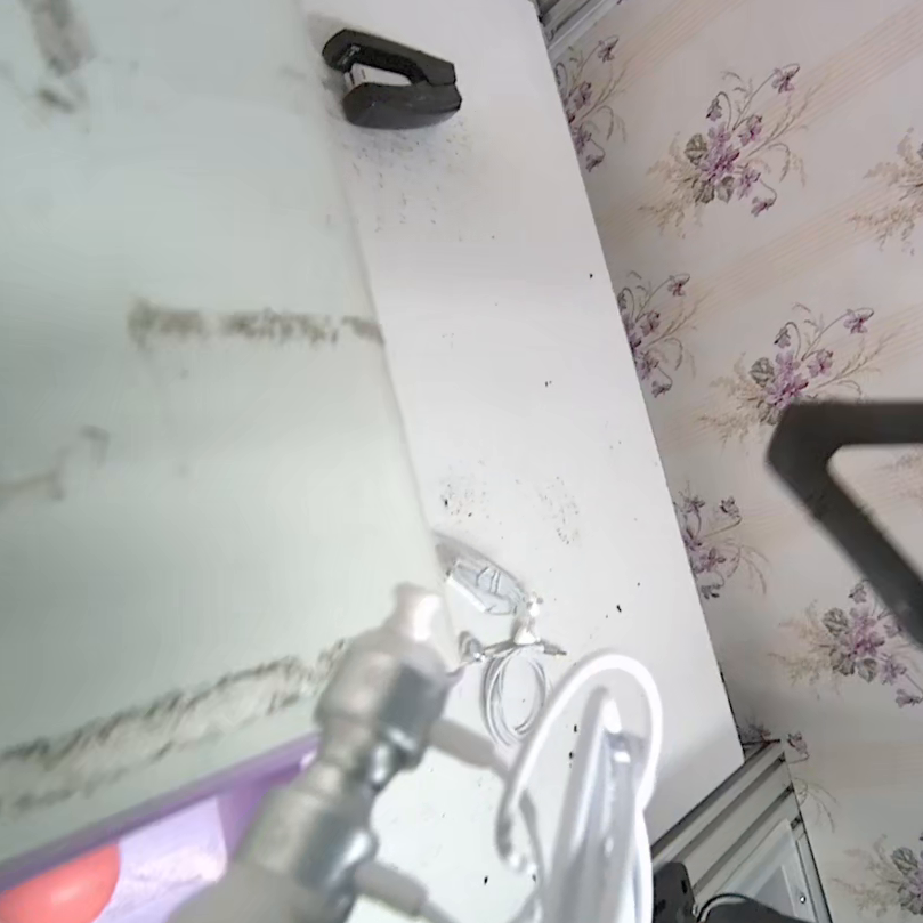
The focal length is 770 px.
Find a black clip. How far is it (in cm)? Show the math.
Position in the image: (421, 102)
Edges: (374, 127), (402, 46)
Size in the image = sqrt((402 - 374)^2 + (127 - 46)^2) = 86 px
Physical size: about 5.9 cm
Distance from the camera = focal length * physical size / size in the image = 770 * 5.9 / 86 = 52.8 cm
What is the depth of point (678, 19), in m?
0.73
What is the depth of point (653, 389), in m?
0.82
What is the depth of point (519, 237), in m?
0.64
